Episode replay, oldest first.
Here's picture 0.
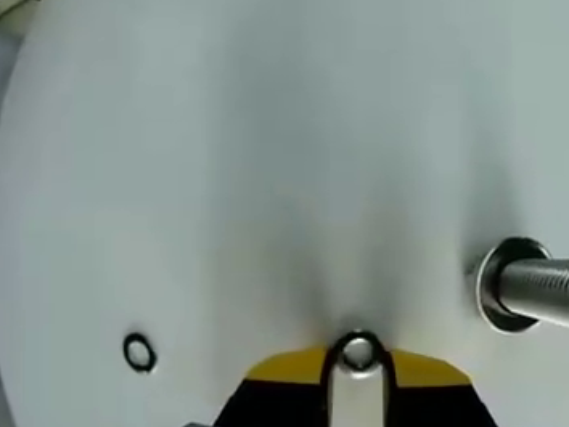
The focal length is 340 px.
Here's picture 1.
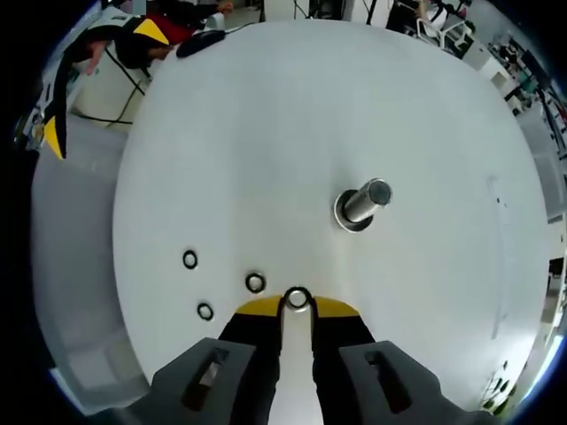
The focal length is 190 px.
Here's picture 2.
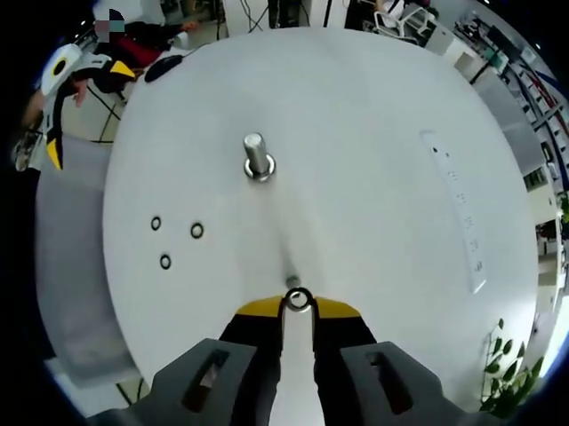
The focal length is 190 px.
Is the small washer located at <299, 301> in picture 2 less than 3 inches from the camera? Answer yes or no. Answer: No.
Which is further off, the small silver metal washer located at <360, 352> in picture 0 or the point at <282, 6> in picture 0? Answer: That's the point at <282, 6> in picture 0.
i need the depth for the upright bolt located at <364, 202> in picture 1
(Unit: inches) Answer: Roughly 4.3 inches from the viewpoint.
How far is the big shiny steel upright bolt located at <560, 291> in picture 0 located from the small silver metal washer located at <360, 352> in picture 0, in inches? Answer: approx 3.0 inches
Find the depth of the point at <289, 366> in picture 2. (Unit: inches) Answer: The depth is 6.6 inches.
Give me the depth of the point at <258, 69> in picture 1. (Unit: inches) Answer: Estimated at 8.1 inches.
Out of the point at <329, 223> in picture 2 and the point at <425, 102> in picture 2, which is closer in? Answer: That would be the point at <329, 223> in picture 2.
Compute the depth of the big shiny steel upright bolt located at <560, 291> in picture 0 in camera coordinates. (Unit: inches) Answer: 2.5 inches or so.
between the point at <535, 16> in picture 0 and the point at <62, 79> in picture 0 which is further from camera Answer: the point at <62, 79> in picture 0
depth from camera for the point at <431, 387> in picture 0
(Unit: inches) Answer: Maybe 3.0 inches.
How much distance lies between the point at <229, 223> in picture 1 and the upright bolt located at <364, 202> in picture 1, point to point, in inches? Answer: I'd say 4.6 inches.
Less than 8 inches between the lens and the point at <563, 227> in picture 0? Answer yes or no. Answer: Yes.
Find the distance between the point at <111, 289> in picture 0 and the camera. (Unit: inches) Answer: About 5.6 inches from the camera.
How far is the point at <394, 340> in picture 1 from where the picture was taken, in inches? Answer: Its depth is about 5.5 inches.
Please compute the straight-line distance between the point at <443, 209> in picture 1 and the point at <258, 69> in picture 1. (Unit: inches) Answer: 11.9 inches
